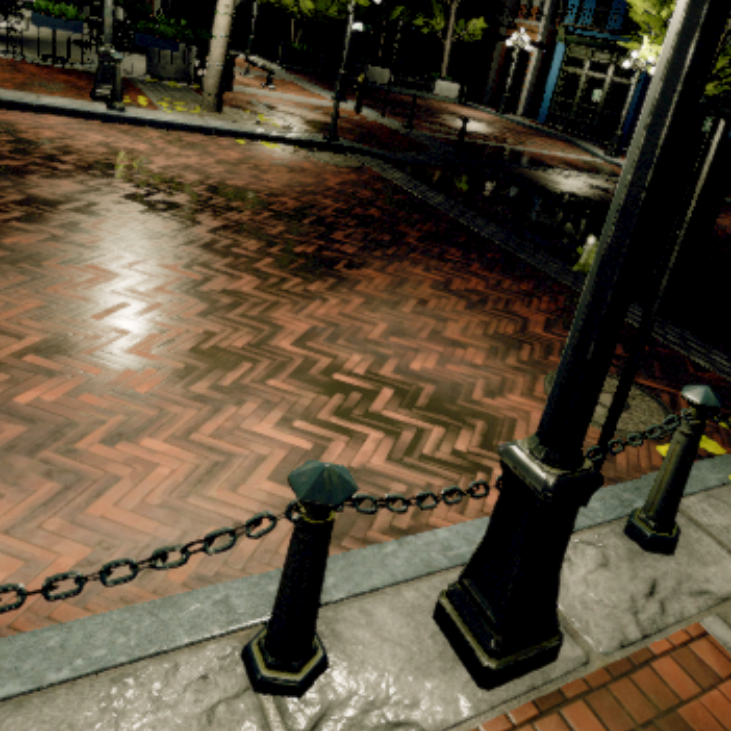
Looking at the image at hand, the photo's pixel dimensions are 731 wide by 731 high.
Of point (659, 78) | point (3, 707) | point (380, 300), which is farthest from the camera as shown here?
point (380, 300)

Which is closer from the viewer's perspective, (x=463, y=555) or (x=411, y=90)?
(x=463, y=555)

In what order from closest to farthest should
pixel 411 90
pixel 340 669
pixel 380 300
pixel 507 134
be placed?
pixel 340 669, pixel 380 300, pixel 507 134, pixel 411 90

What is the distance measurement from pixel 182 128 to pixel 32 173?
4.11 m

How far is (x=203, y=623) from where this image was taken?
2582 mm

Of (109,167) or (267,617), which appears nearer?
(267,617)

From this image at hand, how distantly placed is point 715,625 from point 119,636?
2.44 metres

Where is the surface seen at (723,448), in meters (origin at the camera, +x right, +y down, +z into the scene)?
(2.66, 0.61, 4.68)

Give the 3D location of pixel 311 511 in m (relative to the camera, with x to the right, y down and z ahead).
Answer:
(-0.15, 0.43, 2.12)

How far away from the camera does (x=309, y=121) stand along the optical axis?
14.4m

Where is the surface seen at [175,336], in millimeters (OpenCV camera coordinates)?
(-1273, -228, 4831)

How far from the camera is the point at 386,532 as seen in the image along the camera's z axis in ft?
11.1

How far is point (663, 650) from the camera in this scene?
2.79 meters

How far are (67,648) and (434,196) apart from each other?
9.16 m

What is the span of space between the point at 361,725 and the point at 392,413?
224 cm

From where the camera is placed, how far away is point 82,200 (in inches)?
279

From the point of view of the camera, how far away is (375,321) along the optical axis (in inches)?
223

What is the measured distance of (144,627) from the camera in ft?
8.32

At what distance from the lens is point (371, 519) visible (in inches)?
136

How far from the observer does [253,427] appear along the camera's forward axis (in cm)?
399

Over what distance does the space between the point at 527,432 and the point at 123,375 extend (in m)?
2.57

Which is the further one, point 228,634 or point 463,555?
point 463,555

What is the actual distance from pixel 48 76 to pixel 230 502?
40.8 feet
